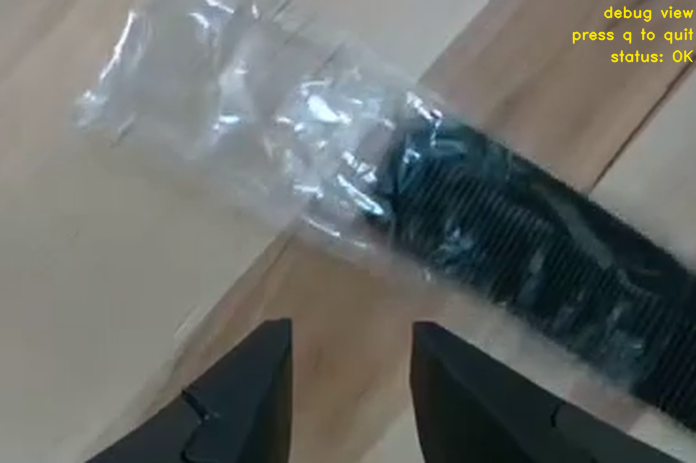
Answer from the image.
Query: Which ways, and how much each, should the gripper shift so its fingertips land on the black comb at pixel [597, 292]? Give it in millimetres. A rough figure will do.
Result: Right: 54 mm, up: 2 mm, forward: 24 mm
